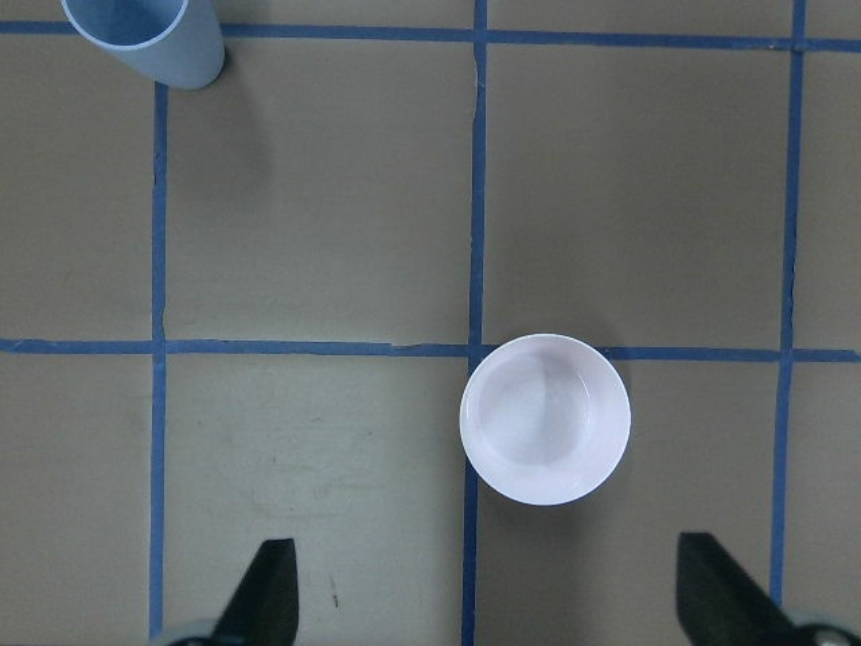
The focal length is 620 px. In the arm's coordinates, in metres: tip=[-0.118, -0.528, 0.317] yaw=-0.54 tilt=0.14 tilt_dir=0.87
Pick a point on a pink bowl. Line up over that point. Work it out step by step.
Pink bowl: at (544, 419)
Spot straight below the gripper: (445, 409)
Error right in the image ≈ 0.074 m
Error up in the image ≈ -0.008 m
Image right, in the arm's axes = (cos(yaw), sin(yaw)) = (cos(-0.54), sin(-0.54)) = (0.858, -0.514)
Image up, in the arm's axes = (-sin(yaw), cos(yaw)) = (0.514, 0.858)
Move = error right * image right + error up * image up = 0.074 * (0.858, -0.514) + (-0.008) * (0.514, 0.858) = (0.059, -0.045) m
New position = tip + move = (-0.118, -0.528) + (0.059, -0.045) = (-0.059, -0.573) m
Distance to move = sqrt(0.059^2 + (-0.045)^2) = 0.074 m
Lined up before the move (within 0.02 m)? 0.074 >= 0.02, so no
